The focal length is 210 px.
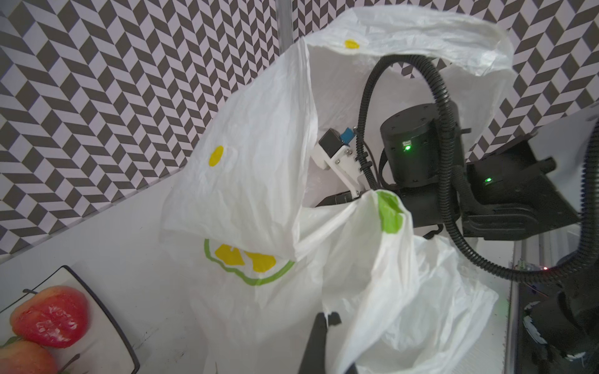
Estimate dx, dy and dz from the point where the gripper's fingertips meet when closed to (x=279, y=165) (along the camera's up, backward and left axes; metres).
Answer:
(0.071, -0.031, 0.023)

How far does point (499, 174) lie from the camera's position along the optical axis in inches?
7.83

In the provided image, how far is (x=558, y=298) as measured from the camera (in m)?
0.29

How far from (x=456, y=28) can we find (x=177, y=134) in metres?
0.55

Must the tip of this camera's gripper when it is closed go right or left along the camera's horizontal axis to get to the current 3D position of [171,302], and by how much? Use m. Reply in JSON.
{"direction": "left", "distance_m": 0.223}

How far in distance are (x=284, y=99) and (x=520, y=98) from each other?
0.54m

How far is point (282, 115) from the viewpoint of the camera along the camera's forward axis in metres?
0.14

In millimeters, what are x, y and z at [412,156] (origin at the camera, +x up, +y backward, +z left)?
(41, -198, -88)

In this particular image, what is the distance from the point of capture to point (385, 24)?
15.3cm

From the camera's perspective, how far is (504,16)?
0.38 metres

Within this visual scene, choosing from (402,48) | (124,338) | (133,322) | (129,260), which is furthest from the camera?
(129,260)

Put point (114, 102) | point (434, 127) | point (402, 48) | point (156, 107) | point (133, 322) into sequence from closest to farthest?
point (402, 48) < point (434, 127) < point (133, 322) < point (114, 102) < point (156, 107)

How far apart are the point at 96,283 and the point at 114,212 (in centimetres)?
14.4

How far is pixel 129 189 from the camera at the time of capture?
0.46 metres

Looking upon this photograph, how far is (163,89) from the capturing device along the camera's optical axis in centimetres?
43.4

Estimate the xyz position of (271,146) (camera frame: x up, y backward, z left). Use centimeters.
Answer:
(3.2, -12.9, 3.0)

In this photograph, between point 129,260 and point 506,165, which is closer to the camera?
point 506,165

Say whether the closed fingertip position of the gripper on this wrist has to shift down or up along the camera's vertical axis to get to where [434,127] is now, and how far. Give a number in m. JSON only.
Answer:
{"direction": "up", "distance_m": 0.114}

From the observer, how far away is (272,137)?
13.1 cm

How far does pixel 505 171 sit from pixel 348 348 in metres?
0.22

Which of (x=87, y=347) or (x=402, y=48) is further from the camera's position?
(x=87, y=347)

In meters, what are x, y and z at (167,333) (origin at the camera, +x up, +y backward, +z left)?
(-0.168, -0.285, 0.210)

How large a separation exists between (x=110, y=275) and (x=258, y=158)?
390 millimetres

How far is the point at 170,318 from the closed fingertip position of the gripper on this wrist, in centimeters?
31.4

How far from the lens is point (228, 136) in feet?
0.47

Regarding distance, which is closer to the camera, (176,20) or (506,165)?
(506,165)

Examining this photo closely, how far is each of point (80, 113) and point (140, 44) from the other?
0.506 ft
